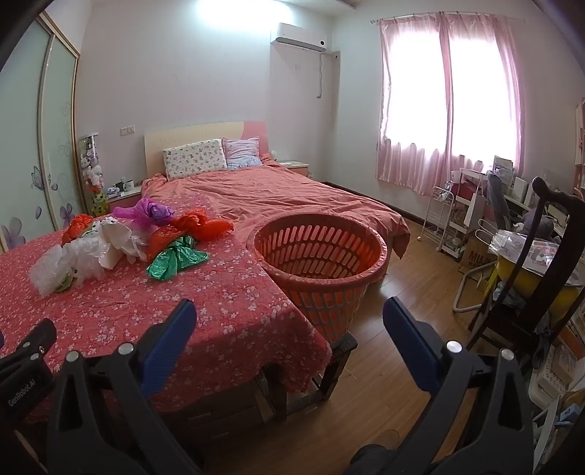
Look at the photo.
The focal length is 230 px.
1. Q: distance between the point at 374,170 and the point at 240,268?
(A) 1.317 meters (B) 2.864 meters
B
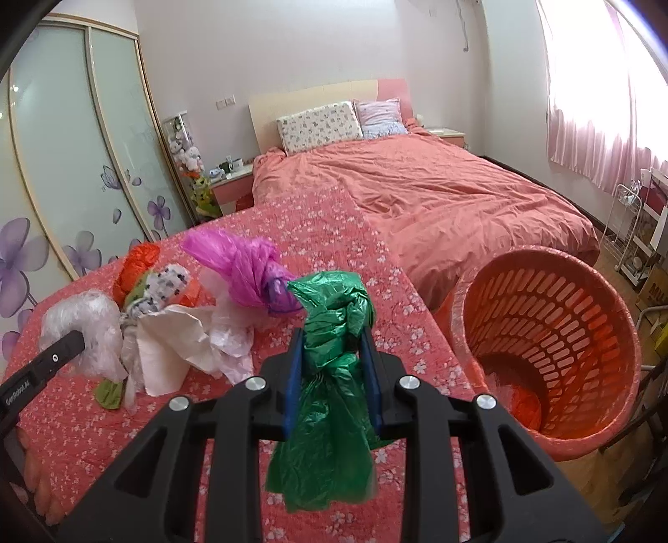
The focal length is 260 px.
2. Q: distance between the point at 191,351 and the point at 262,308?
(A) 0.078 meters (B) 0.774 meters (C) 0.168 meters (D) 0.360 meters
A
